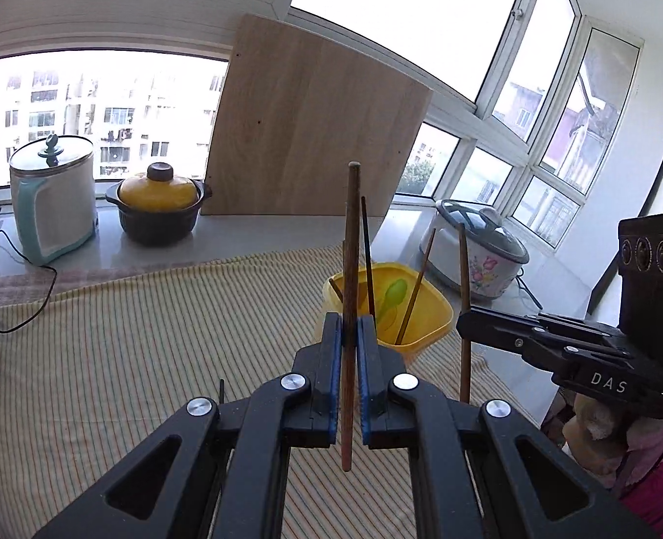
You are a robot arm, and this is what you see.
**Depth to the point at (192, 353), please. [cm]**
33.1 cm from the camera.

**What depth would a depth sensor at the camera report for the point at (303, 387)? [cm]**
Estimated at 7.9 cm.

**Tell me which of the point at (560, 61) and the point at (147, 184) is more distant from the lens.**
Probably the point at (560, 61).

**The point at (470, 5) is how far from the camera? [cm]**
Around 65.8 cm.

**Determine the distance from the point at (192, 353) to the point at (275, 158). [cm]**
Estimated: 43.1 cm.

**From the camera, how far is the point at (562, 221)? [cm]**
Depth: 145.6 cm.

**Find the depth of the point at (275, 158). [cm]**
It's roughly 59.7 cm from the lens.

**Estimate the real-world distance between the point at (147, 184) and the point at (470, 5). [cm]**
The distance is about 112.9 cm.

